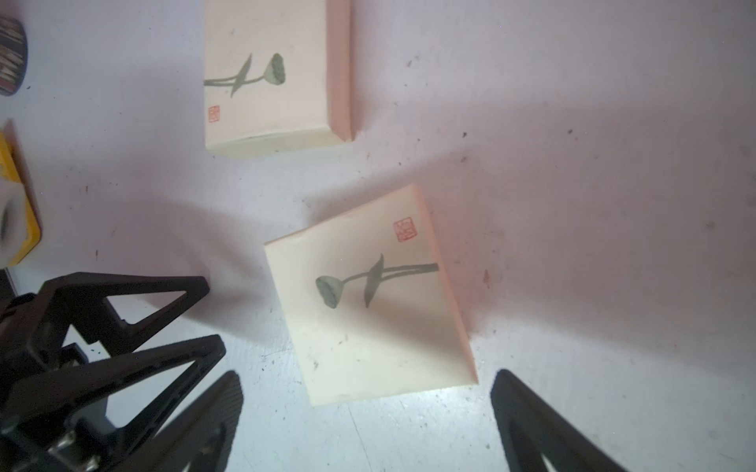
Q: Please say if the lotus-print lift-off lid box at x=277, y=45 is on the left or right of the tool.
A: left
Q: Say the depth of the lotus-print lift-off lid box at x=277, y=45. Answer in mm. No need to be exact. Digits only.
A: 150
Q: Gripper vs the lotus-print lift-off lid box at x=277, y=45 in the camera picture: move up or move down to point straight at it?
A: up
